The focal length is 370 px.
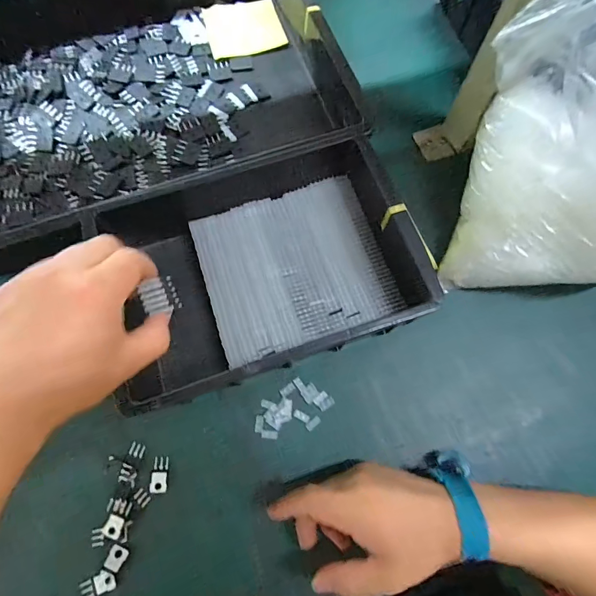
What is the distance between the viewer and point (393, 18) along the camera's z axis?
0.532 m

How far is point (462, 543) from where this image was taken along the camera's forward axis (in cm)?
27.6

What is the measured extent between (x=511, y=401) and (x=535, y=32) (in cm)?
31.2

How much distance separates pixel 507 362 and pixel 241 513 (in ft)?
1.020

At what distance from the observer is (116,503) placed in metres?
0.344

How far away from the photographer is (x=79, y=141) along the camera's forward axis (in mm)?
463

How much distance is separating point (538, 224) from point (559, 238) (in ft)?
0.070

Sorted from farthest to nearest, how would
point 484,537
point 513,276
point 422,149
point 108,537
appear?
point 422,149, point 513,276, point 108,537, point 484,537

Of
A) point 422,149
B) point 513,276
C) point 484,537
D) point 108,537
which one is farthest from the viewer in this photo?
point 422,149

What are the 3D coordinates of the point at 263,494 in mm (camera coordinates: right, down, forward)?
(-33, 188, 351)

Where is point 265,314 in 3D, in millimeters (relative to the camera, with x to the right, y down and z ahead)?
(-33, 17, 372)

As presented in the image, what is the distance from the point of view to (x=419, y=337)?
397 mm

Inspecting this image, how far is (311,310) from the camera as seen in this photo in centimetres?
37.7

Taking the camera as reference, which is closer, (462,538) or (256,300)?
(462,538)

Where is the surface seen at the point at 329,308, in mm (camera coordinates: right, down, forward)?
(33, 11, 377)

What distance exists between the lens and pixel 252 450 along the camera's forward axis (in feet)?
1.186

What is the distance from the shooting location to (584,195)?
32.0 cm

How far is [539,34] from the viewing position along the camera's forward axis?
0.828ft

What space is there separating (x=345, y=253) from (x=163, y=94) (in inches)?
13.04

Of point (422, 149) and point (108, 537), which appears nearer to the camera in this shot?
point (108, 537)

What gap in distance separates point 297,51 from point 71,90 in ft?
1.010

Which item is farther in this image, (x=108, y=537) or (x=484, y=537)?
(x=108, y=537)

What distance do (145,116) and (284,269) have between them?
285 mm
